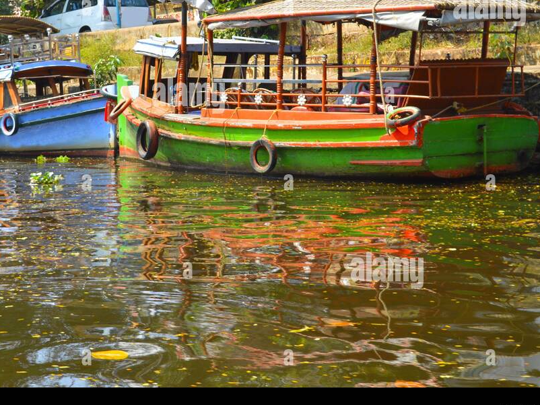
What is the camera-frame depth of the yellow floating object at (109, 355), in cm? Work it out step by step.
Edges: (90, 355), (128, 355)
True span parallel to the image plane: about 22.9 cm
Apparent span = 128 - 90 = 38 px
Focal length: about 930 px
Distance = focal length * true span / apparent span = 930 * 22.9 / 38 = 560.4 cm
